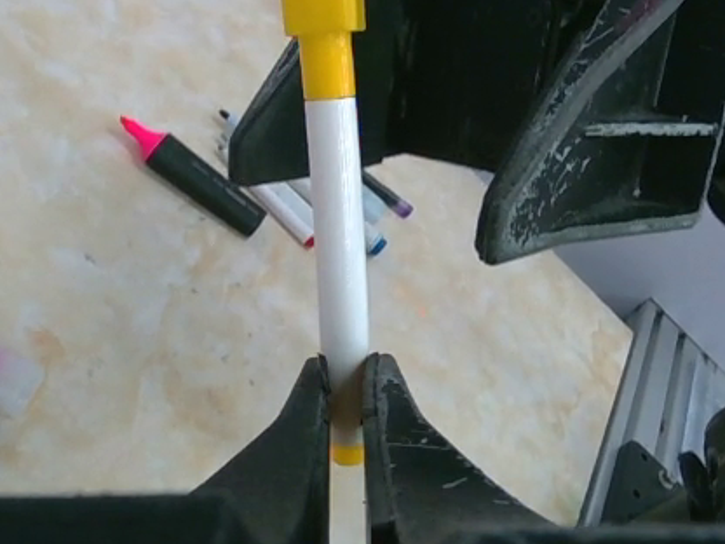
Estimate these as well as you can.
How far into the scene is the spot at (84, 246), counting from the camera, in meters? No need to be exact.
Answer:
0.37 m
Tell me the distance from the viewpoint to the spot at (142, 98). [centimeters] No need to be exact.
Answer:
46 cm
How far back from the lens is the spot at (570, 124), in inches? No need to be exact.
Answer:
6 in
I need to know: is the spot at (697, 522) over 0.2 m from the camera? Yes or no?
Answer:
yes
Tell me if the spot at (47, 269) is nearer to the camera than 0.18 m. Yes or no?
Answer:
no
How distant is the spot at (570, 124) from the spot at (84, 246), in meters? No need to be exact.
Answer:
0.28 m
